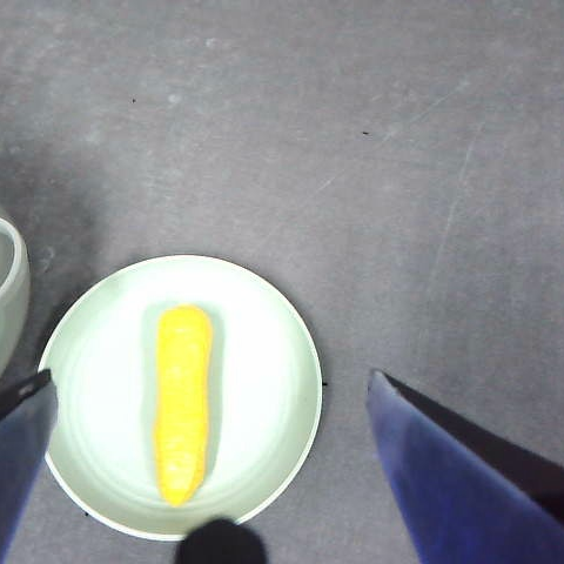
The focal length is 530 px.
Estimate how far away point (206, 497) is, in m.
0.351
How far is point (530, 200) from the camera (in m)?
0.449
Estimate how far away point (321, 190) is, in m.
0.464
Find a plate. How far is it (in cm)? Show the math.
Pixel: (264, 373)
Endpoints: (173, 256), (190, 528)
Apparent size = sqrt((190 - 173)^2 + (528 - 256)^2) = 273 px
Actual size ≈ 19.2 cm
Distance from the camera = focal length * actual size / apparent size = 530 * 19.2 / 273 = 37.3 cm
